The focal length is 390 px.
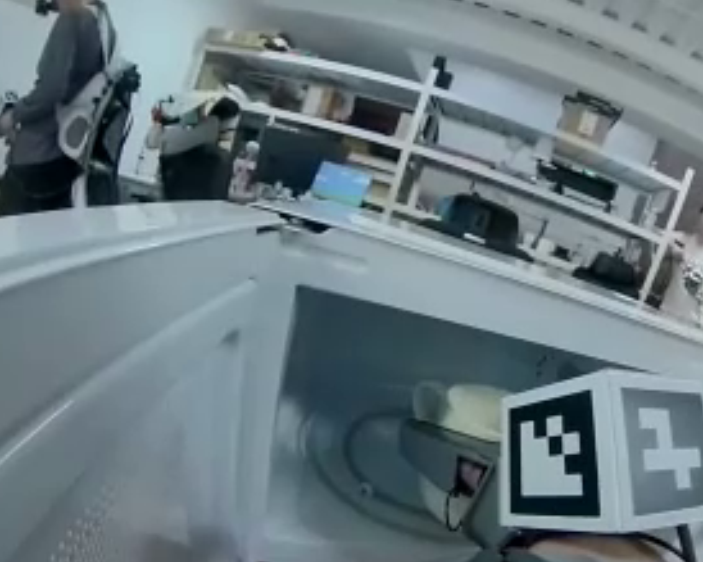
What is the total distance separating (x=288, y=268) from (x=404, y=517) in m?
0.205

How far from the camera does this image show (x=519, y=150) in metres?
2.692

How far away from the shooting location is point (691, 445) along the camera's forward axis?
0.104m

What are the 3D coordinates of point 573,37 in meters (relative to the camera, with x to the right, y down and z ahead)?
(1.529, -2.011, 2.528)

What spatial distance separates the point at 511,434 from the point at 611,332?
0.094 m

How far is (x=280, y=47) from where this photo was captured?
297.5 centimetres

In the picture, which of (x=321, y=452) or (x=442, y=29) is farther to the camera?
(x=442, y=29)

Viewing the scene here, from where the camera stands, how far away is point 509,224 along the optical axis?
1466 mm

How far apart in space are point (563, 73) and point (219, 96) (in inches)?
101.37

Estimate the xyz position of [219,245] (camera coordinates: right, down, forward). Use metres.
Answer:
(-0.042, -0.012, 0.130)

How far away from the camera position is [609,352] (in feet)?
0.622

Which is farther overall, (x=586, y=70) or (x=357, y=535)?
(x=586, y=70)

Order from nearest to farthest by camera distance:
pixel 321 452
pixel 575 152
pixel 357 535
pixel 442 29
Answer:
1. pixel 357 535
2. pixel 321 452
3. pixel 575 152
4. pixel 442 29

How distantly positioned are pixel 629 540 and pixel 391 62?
176.02 inches

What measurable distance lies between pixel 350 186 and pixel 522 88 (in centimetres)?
351.8

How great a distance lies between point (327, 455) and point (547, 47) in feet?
11.485

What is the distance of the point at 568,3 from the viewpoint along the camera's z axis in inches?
90.22

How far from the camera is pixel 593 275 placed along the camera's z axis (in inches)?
85.68

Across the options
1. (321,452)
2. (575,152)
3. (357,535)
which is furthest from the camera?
(575,152)

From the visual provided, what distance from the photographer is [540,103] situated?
4304mm

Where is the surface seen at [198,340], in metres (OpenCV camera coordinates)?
(-0.050, 0.018, 0.133)

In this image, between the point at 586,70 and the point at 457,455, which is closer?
the point at 457,455

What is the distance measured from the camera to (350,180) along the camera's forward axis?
7.199 ft
